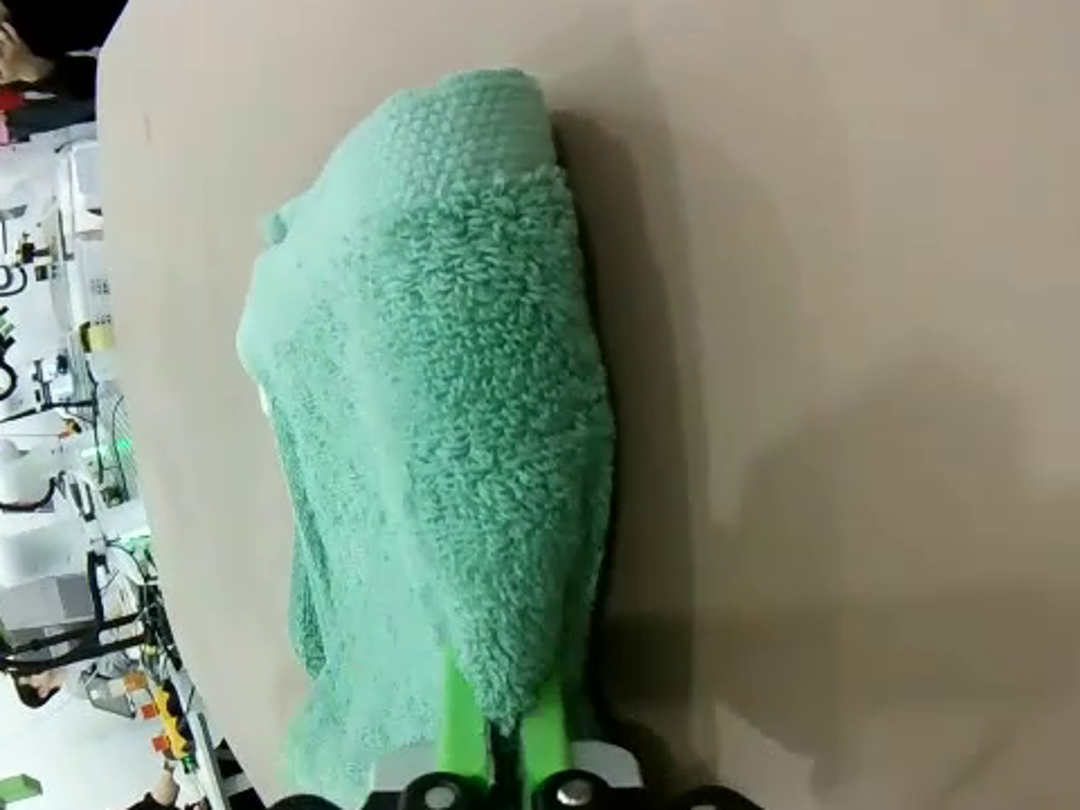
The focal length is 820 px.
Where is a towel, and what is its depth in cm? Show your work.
Position in the image: (439, 442)
Opposite edges: (389, 100), (464, 671)
Apparent size = √((464 − 389)² + (671 − 100)²) = 576 px
Actual size ≈ 9.4 cm
Depth = focal length × actual size / apparent size = 820 × 9.4 / 576 = 13.4 cm
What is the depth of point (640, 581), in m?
0.15
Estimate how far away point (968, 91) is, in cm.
7.9
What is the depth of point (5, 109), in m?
3.66
